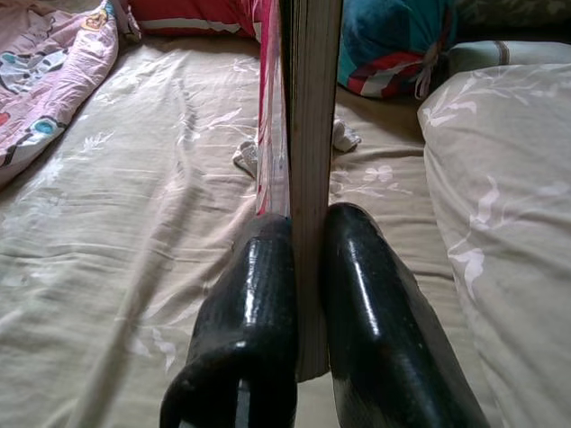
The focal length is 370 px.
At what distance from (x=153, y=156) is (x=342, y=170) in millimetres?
328

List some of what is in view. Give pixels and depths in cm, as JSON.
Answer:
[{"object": "book", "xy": [308, 133], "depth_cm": 8.0}, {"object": "white cloth", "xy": [246, 158], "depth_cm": 56.2}]

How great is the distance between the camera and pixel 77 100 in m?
0.754

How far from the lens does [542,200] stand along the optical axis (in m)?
0.343

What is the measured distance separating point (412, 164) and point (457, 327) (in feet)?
0.876

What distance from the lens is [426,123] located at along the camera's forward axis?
533 mm

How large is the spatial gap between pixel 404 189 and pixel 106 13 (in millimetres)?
858

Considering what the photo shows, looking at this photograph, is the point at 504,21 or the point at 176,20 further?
the point at 176,20

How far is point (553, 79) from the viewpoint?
0.470 m

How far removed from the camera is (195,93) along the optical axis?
0.758m

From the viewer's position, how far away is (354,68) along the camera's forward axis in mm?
612

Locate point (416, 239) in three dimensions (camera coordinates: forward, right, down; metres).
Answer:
(0.457, 0.165, 0.032)

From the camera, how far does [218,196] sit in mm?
548

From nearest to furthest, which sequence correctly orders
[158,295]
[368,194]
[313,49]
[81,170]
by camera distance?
[313,49]
[158,295]
[368,194]
[81,170]

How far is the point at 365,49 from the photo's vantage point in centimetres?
57.8

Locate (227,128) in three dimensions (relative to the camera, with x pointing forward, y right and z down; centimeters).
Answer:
(66.7, -10.9, -16.0)

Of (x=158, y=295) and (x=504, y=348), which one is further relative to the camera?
(x=158, y=295)

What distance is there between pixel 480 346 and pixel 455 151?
236 mm
